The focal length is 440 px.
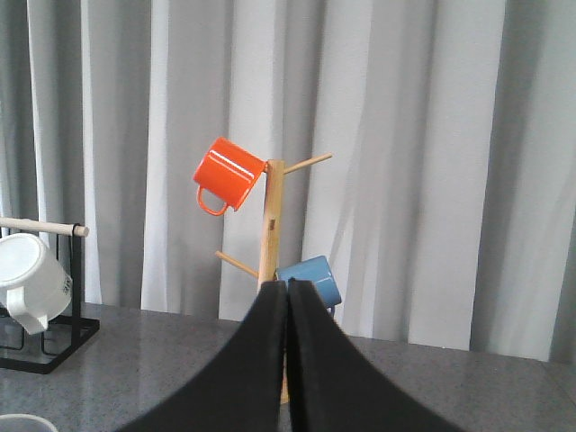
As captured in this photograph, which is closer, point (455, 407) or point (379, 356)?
point (455, 407)

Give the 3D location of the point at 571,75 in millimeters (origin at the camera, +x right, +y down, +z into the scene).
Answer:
(393, -179, 614)

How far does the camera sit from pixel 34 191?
0.765 m

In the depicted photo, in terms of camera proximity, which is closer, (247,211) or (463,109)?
(463,109)

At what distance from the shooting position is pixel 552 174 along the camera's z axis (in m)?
0.645

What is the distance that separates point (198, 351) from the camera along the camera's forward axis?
65.0cm

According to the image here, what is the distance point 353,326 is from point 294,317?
676mm

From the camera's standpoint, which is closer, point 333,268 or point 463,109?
point 463,109

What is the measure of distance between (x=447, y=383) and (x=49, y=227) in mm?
582

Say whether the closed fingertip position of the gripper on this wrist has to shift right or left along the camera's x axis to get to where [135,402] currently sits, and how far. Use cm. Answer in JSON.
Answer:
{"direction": "left", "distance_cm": 17.9}

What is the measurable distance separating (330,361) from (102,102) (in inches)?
28.12

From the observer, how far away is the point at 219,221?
0.758 meters

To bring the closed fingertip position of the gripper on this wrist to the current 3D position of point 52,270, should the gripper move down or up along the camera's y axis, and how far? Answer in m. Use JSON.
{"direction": "down", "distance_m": 0.050}

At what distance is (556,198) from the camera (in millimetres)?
648

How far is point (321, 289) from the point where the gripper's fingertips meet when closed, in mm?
448

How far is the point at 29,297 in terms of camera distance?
0.530 m

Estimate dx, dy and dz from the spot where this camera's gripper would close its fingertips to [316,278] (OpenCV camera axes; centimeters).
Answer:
(3.7, 6.0, 44.1)

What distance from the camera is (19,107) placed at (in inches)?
28.66

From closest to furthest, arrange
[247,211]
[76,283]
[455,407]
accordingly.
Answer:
[455,407] → [76,283] → [247,211]

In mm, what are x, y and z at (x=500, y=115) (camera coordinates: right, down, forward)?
(319, -133, 661)

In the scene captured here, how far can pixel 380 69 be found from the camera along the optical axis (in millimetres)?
636

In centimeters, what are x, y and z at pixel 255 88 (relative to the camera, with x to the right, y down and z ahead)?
(-4.4, -17.3, 65.8)

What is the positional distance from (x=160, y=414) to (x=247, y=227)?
65.8 centimetres

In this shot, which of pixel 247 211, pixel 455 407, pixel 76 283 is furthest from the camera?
pixel 247 211

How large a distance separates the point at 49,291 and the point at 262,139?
35.2 cm

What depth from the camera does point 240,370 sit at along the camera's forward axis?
7.5cm

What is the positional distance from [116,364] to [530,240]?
0.621 metres
